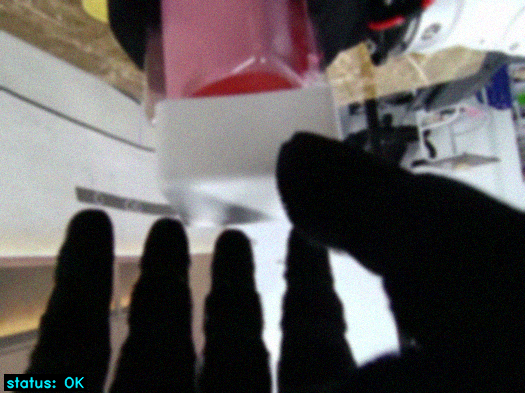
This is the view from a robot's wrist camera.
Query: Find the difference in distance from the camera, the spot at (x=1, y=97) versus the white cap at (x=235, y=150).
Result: I'd say 20.4 in.
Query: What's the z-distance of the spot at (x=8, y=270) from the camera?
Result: It's 21.9 in away.
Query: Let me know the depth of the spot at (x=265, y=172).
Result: 4.1 in, roughly.
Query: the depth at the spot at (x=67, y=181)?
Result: 28.9 in, roughly.
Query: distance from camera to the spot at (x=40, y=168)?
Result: I'd say 26.5 in.
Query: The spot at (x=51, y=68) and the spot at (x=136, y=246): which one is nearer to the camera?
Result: The spot at (x=51, y=68) sits closer.
